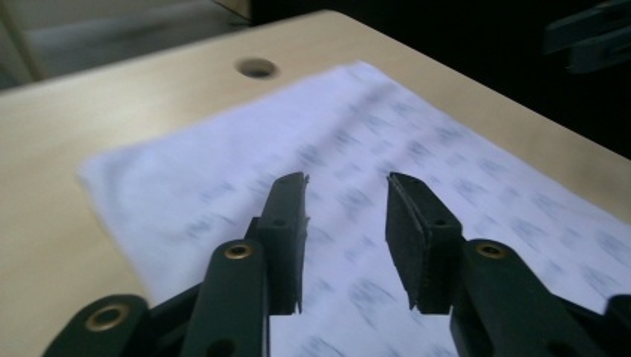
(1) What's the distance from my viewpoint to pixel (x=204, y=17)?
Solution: Around 73.2 inches
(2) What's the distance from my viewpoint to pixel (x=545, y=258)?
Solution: Around 10.7 inches
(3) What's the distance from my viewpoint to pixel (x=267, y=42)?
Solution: Around 17.4 inches
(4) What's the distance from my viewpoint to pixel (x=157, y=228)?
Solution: Around 9.1 inches
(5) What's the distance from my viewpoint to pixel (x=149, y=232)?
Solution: Around 8.9 inches
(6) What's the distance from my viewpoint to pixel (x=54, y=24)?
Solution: Around 43.7 inches
